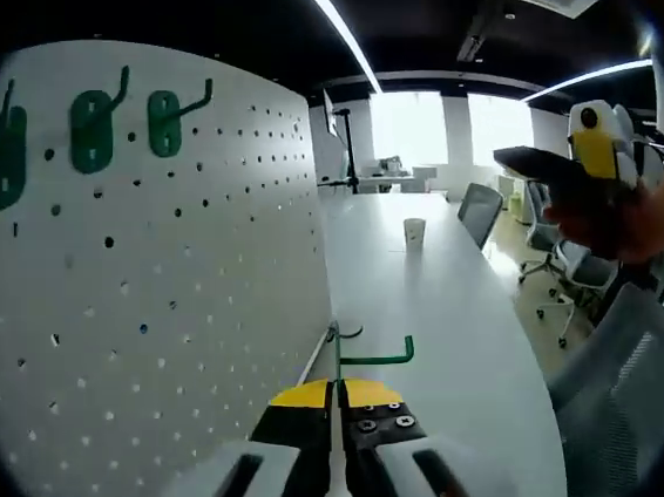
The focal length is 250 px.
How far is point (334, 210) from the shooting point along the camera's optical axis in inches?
54.50

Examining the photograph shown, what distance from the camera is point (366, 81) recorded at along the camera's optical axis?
436.9cm

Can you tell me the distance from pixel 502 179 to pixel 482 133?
126.5 centimetres

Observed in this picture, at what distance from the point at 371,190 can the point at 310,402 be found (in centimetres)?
421.2

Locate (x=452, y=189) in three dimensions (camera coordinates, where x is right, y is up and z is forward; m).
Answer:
(2.650, 1.343, 4.939)

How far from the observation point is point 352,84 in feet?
14.85

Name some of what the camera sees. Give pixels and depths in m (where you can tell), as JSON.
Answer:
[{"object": "green hook assembly", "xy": [377, 360]}, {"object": "long white table", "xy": [456, 329], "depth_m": 0.365}, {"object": "paper cup", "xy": [414, 231], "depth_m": 0.710}, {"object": "white pegboard", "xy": [163, 283], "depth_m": 0.121}]

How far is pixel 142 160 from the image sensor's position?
10.1 centimetres

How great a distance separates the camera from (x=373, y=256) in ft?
2.31

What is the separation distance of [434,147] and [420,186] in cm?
231.5

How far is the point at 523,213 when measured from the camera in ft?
10.63

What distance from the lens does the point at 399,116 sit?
4.69 m

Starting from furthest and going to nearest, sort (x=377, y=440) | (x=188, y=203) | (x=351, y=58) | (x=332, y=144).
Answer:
(x=332, y=144) > (x=351, y=58) > (x=188, y=203) > (x=377, y=440)

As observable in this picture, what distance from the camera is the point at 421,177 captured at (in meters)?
3.07

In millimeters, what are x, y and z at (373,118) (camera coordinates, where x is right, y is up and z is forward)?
(897, 2827, 4827)

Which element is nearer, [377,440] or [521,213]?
[377,440]

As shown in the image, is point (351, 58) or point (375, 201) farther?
point (351, 58)

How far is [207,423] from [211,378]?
0.131 feet
